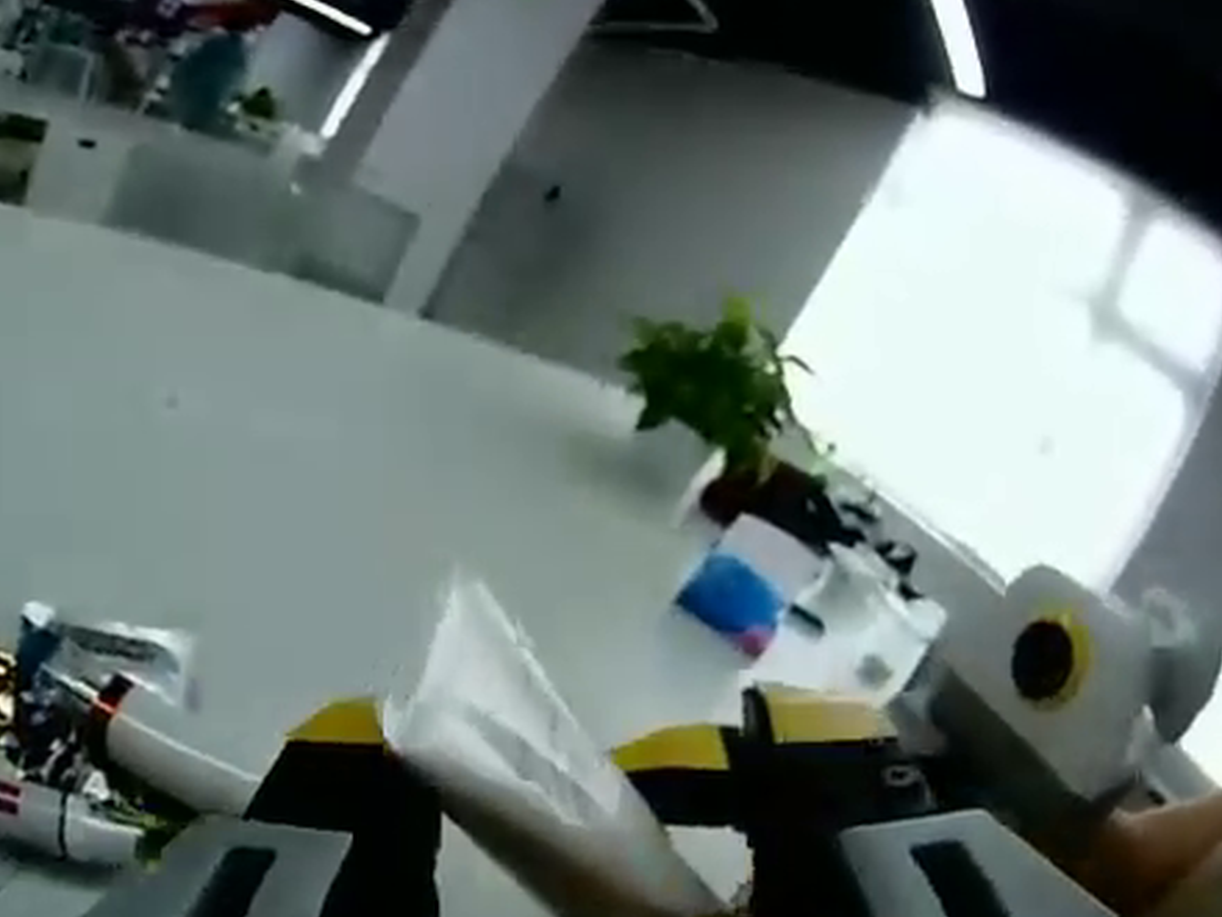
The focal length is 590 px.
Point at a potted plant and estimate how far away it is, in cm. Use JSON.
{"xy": [712, 382], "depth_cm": 100.8}
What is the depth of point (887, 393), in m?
2.16
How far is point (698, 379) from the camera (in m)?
1.01
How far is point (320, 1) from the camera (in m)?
3.77
